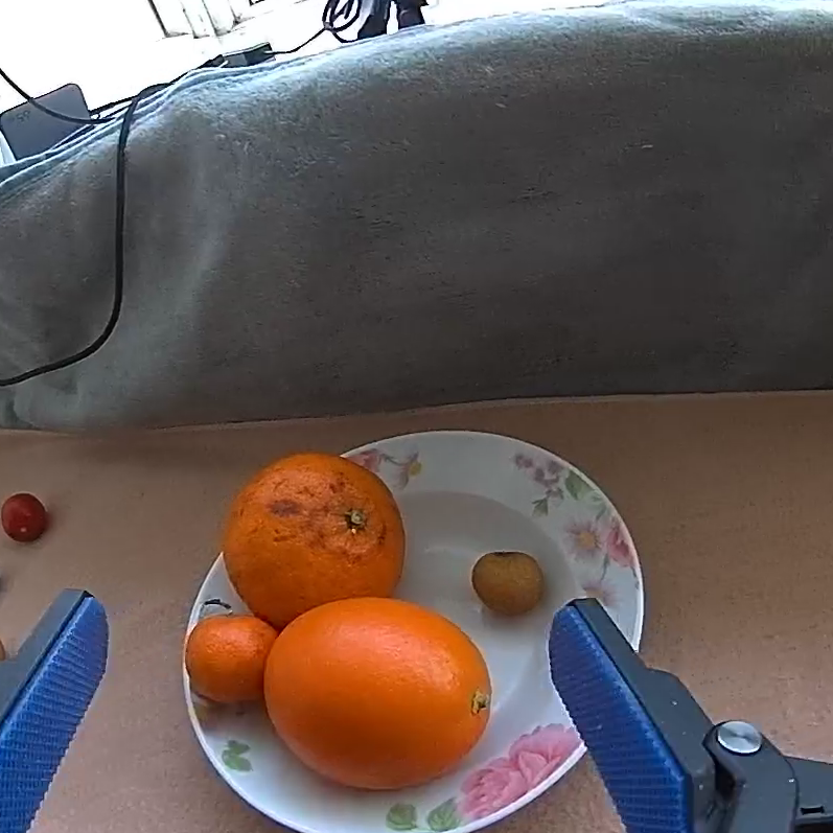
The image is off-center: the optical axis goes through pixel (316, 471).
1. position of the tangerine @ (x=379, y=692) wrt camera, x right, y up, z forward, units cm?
[1.6, -7.6, 17.6]
